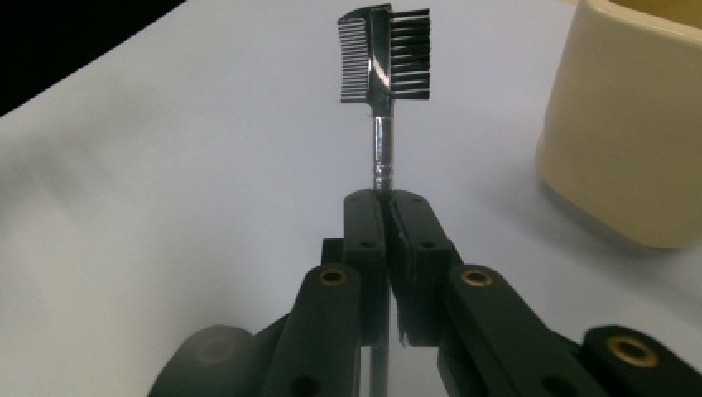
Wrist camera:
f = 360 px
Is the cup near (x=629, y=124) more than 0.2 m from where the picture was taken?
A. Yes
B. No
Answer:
B.
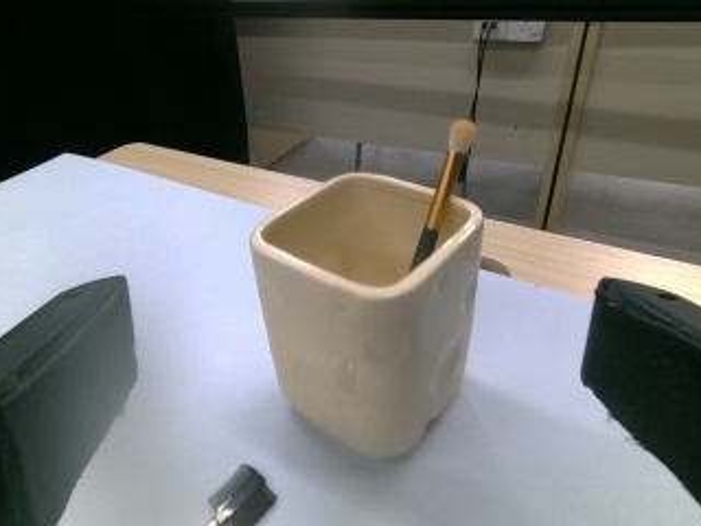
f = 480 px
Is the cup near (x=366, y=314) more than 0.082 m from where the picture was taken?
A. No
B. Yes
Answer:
B.
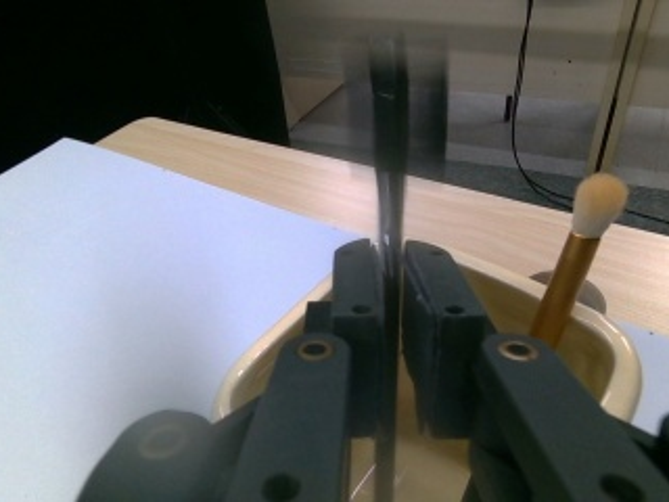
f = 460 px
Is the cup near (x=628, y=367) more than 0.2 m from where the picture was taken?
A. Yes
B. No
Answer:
B.
